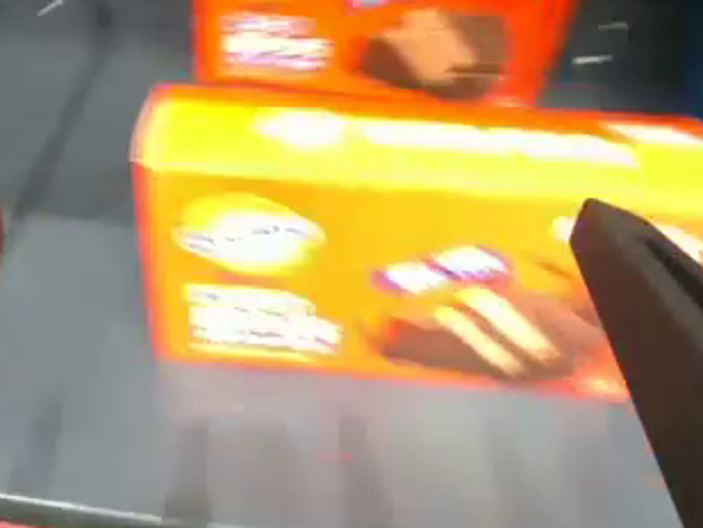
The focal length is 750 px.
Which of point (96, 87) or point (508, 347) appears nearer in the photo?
point (508, 347)

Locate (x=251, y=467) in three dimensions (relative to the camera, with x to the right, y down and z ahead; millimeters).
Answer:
(-36, 72, 264)

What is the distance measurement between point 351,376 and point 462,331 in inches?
1.92

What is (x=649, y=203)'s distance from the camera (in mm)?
230

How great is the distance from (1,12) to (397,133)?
32.4cm

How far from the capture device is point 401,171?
22.8 centimetres

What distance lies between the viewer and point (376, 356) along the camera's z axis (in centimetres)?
29.0

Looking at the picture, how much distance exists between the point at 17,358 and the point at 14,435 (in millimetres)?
36

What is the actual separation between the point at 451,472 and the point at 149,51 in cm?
31.5

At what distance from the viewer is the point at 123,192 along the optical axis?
357 millimetres

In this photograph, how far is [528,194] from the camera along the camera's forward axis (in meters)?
0.23

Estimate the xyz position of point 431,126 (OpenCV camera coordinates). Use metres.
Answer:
(0.024, -0.044, 0.241)

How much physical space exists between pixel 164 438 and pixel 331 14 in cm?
24.9

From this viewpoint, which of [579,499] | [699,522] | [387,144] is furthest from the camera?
[579,499]

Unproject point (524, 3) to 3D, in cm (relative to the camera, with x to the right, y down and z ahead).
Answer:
(9.0, -13.9, 40.7)

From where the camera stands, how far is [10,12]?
43.4 centimetres

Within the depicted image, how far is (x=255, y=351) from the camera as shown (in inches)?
11.43

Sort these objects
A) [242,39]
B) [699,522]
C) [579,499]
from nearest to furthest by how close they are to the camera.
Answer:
[699,522]
[579,499]
[242,39]

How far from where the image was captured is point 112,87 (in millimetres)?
418

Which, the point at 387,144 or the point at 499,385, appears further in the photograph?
the point at 499,385

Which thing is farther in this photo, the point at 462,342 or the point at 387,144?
the point at 462,342

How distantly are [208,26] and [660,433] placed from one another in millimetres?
360

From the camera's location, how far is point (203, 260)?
25.2 centimetres
